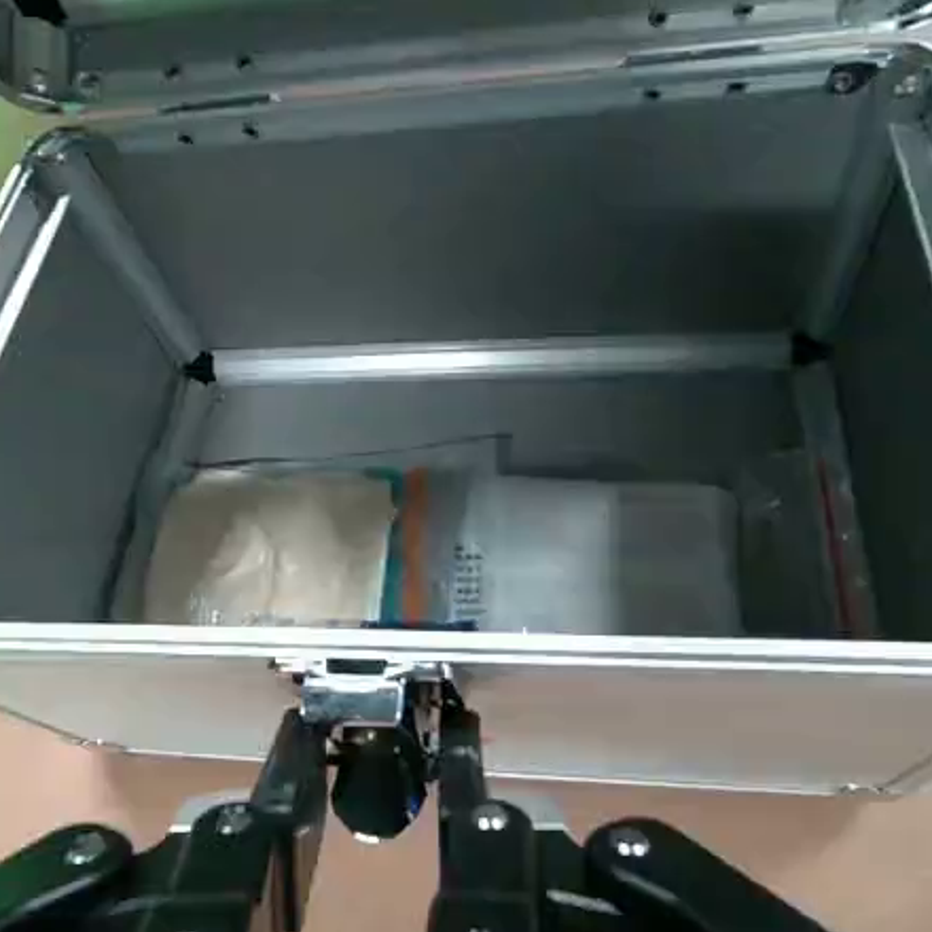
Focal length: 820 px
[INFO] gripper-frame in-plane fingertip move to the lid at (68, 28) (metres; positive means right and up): -0.097, 0.170
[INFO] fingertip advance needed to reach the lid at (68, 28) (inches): 4.0
